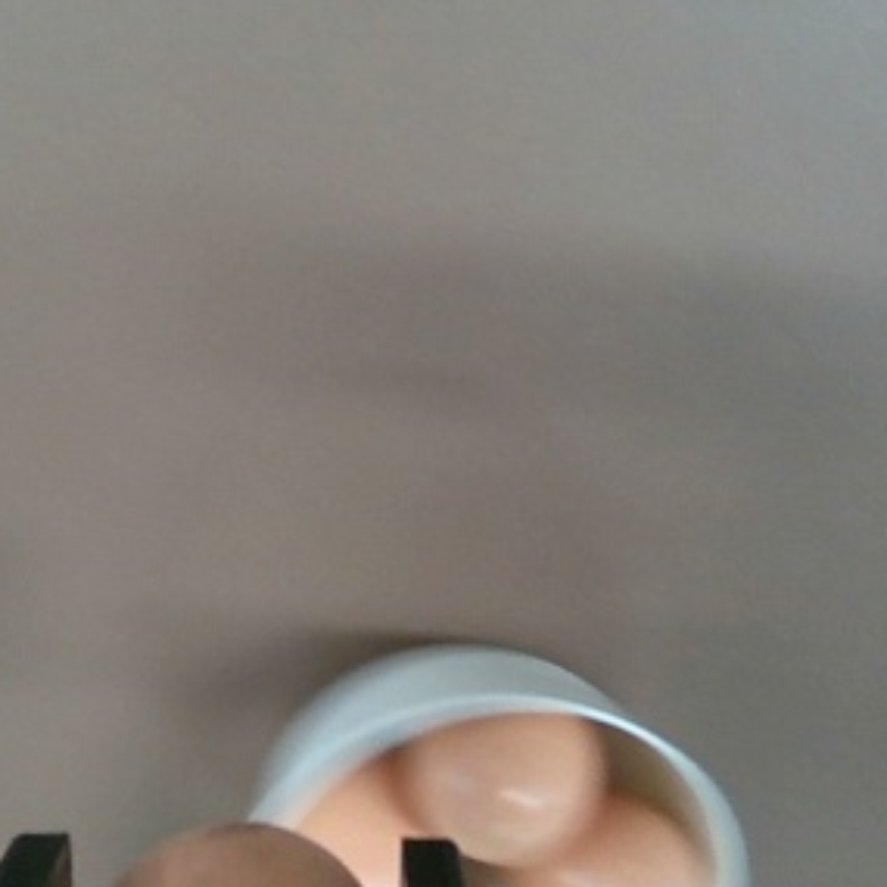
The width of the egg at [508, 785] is 45 mm.
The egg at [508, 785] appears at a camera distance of 266 mm.
